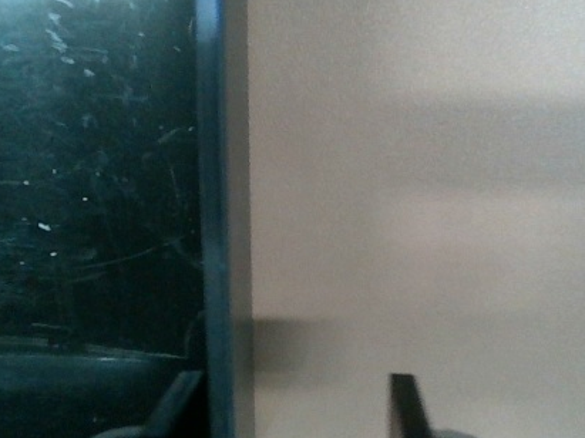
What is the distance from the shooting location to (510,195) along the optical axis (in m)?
0.181

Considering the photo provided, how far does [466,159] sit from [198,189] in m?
0.088

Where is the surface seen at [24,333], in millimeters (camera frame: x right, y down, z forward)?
(-90, 39, 194)

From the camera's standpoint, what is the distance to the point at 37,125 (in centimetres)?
17.2

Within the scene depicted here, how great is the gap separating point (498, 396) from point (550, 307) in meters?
0.040

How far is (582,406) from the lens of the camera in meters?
0.206

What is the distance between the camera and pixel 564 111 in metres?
0.172

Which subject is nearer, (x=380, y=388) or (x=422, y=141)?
(x=422, y=141)

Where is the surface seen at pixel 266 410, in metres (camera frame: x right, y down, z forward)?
(-0.009, 0.072, 0.210)

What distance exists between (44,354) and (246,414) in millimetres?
80

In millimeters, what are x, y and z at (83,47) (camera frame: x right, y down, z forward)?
(-61, -50, 164)

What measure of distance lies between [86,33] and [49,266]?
0.076 m

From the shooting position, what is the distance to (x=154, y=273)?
185 millimetres

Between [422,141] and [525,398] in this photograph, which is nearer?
[422,141]

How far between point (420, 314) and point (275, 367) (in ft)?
0.186

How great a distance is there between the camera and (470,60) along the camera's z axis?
0.169 metres

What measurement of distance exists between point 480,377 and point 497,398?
1.2 cm

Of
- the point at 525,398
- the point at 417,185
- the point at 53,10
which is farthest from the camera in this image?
the point at 525,398

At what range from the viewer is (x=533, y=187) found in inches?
7.10

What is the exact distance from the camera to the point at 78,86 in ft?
0.550

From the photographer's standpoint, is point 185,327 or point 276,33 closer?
point 276,33

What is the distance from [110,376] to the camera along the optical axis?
19.7cm

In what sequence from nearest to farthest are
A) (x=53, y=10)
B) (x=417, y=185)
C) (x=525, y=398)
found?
(x=53, y=10) < (x=417, y=185) < (x=525, y=398)
